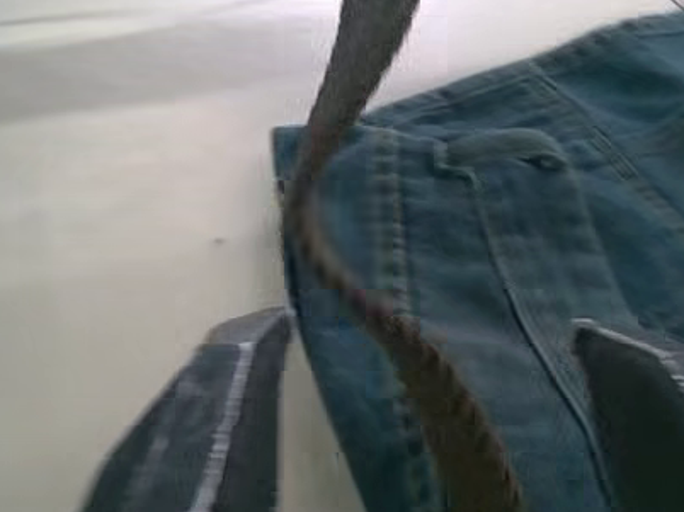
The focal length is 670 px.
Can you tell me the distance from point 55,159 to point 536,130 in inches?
8.21

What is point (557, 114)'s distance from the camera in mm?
294

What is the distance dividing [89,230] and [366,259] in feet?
0.37

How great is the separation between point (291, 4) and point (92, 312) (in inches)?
8.14

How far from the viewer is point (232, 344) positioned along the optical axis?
0.265 ft

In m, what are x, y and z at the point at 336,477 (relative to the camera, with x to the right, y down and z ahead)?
(-0.001, 0.065, 0.197)

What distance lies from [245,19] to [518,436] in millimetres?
265

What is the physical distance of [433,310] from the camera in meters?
0.23

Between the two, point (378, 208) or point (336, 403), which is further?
point (378, 208)

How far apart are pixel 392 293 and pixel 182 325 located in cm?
7.5

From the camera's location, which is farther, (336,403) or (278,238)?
(278,238)

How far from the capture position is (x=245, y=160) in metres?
0.29

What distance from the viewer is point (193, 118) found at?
0.31 m

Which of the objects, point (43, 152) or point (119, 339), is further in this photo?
point (43, 152)

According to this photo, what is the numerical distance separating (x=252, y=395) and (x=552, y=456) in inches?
5.60

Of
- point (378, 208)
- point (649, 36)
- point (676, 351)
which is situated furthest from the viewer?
point (649, 36)

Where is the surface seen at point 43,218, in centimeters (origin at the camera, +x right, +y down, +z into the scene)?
(-11.9, -1.5, 27.7)

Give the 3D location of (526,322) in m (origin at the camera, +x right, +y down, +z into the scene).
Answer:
(0.062, 0.022, 0.221)

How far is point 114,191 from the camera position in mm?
285

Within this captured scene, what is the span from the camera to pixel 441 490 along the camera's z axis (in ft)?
0.54

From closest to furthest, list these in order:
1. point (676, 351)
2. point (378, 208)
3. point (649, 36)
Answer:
1. point (676, 351)
2. point (378, 208)
3. point (649, 36)

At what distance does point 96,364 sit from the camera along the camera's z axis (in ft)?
0.77

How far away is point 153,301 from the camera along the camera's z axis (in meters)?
0.25
